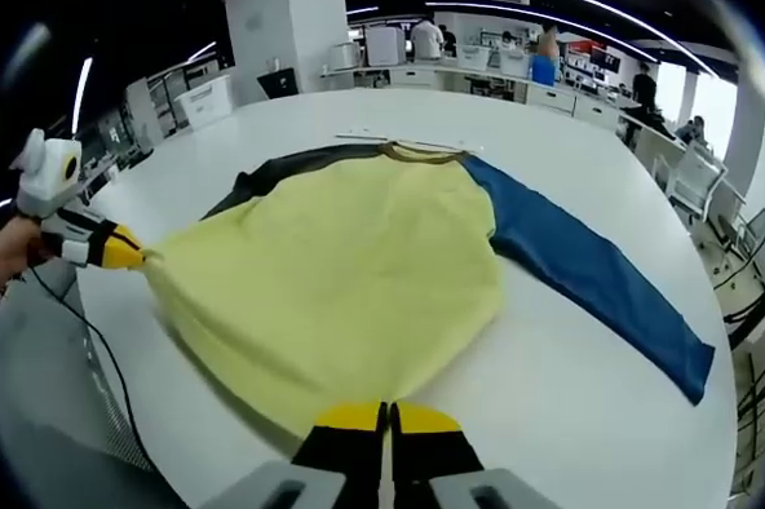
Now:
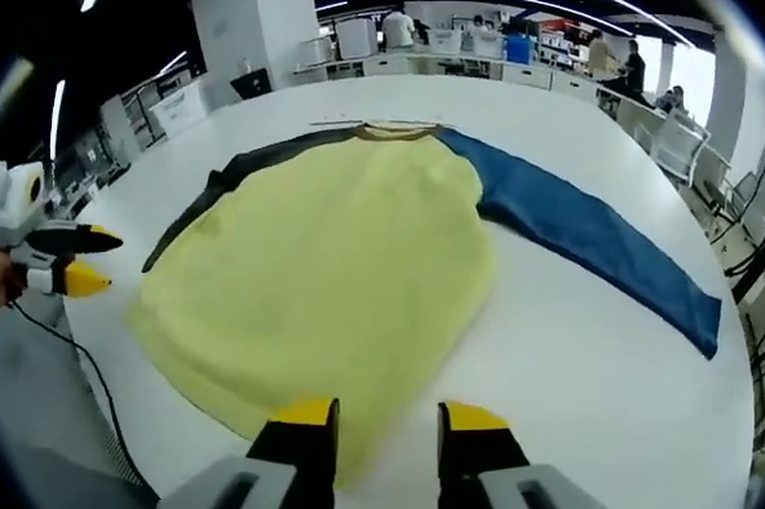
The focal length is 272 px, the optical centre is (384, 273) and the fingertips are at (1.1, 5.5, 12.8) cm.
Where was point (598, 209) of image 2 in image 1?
[606, 251]
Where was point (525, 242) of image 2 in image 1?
[531, 279]
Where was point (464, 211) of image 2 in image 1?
[479, 241]
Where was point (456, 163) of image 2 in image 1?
[475, 193]
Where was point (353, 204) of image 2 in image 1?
[377, 227]
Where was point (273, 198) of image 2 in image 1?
[301, 209]
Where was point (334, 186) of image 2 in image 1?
[360, 206]
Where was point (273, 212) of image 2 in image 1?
[301, 224]
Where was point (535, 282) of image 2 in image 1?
[536, 319]
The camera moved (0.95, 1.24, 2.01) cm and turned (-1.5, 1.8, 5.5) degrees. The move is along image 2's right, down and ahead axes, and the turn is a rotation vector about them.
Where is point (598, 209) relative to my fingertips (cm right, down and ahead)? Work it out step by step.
In image 1: (606, 251)
Lens distortion: too large to triangulate
Depth by eye ≈ 22.1 cm
Right of the camera ≈ 23.2 cm
Down from the camera ≈ -6.9 cm
From the fingertips = (right, down, depth) − fingertips = (23.2, -6.9, 22.1) − (1.1, 5.5, 12.8) = (22.1, -12.4, 9.3) cm
Between the fingers? no
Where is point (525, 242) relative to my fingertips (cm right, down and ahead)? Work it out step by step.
In image 1: (531, 279)
Lens distortion: too large to triangulate
Depth by eye ≈ 20.4 cm
Right of the camera ≈ 11.7 cm
Down from the camera ≈ -2.6 cm
From the fingertips = (right, down, depth) − fingertips = (11.7, -2.6, 20.4) − (1.1, 5.5, 12.8) = (10.6, -8.1, 7.6) cm
Between the fingers? no
